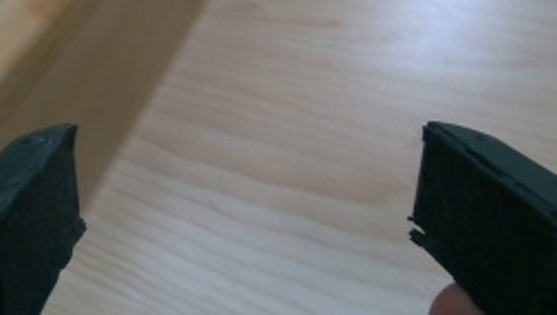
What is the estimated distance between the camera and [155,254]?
194 millimetres

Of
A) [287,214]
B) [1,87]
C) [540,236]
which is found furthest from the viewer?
[287,214]

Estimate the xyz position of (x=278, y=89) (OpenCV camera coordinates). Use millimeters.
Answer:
(-1, -35, 248)

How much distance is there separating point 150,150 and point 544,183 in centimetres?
17.8

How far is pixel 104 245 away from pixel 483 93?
0.194 m

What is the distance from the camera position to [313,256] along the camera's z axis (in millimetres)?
199

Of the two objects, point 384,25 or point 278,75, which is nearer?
point 278,75

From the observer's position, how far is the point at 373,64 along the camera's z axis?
0.260 m

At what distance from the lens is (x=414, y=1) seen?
29.1 cm

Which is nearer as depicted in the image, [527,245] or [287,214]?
[527,245]

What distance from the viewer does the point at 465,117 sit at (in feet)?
0.795

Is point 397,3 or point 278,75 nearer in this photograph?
point 278,75

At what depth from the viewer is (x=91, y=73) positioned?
0.175 m

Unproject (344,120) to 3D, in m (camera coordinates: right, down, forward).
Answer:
(0.031, -0.018, 0.238)

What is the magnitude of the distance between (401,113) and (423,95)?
17mm

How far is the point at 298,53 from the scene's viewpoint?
263 millimetres

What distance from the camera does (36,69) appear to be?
143 millimetres

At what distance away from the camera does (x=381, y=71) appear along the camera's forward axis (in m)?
0.257

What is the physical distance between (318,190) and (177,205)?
6.2cm

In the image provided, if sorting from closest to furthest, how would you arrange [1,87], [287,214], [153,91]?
1. [1,87]
2. [287,214]
3. [153,91]

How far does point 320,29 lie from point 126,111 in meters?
0.122

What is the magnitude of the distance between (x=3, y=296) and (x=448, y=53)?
0.825 feet

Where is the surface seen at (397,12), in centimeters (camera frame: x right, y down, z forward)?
(6.8, -8.5, 28.5)
